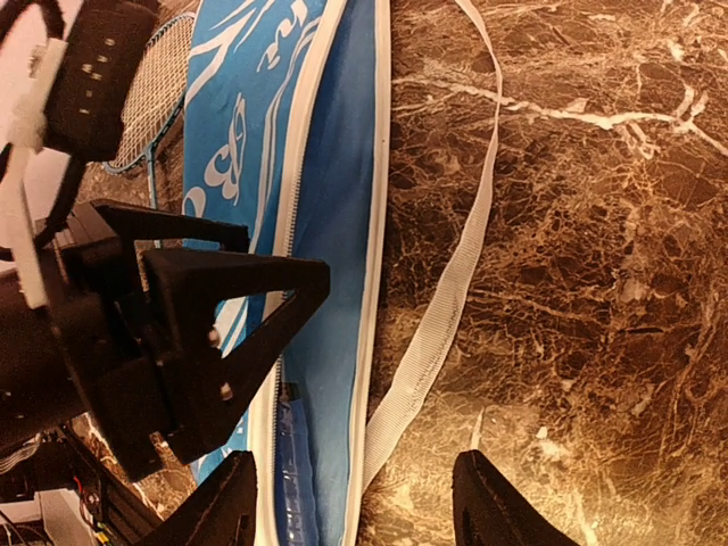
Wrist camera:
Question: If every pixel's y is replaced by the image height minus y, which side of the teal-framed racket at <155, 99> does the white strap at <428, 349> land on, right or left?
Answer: Right.

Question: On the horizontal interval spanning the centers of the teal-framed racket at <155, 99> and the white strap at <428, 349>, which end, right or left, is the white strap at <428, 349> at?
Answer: Right.

